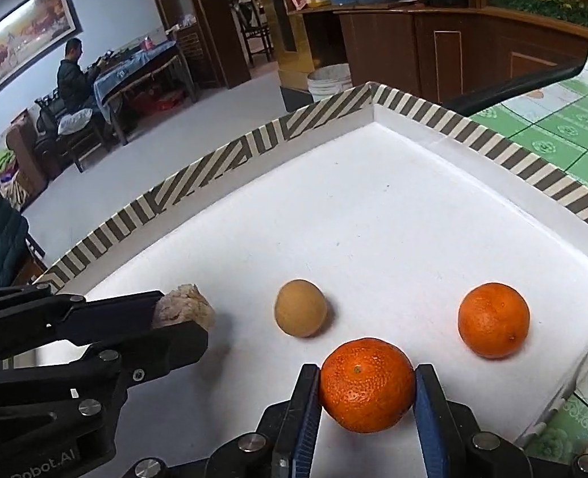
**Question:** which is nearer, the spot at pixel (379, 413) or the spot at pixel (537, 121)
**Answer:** The spot at pixel (379, 413).

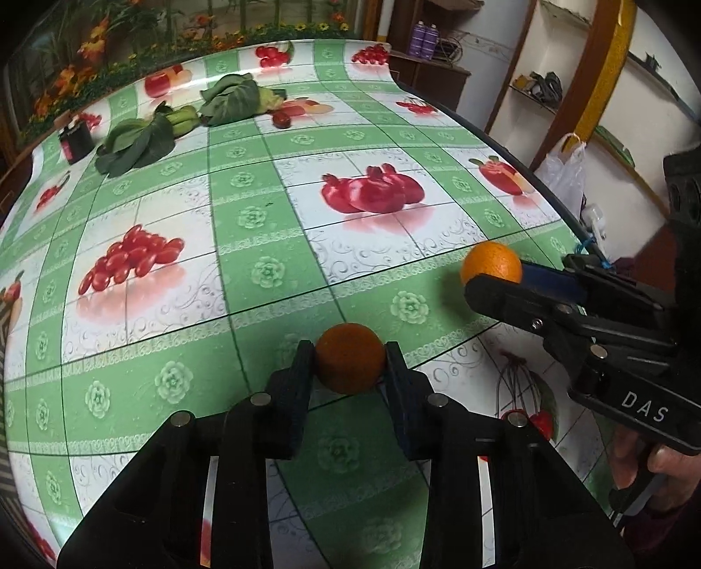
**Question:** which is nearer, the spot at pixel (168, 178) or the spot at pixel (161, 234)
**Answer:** The spot at pixel (161, 234).

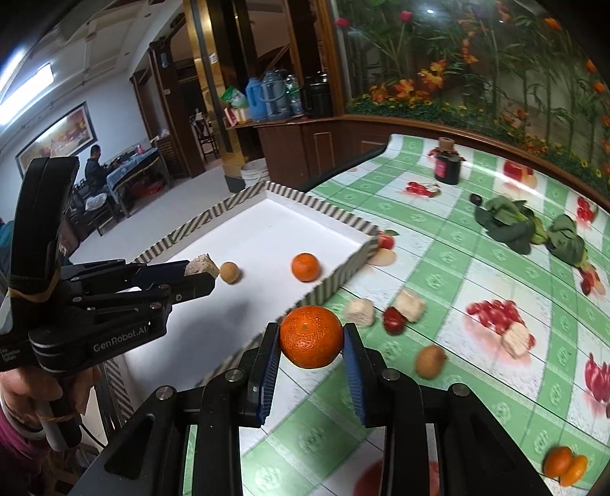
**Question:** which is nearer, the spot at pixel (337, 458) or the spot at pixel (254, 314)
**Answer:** The spot at pixel (337, 458).

